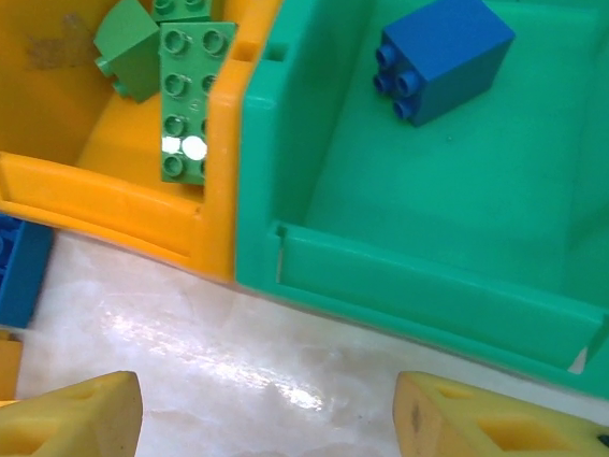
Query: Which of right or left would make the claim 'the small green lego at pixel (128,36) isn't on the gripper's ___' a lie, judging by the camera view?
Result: Left.
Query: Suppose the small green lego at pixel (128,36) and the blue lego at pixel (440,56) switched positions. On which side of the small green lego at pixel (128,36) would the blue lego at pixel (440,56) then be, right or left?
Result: Left.
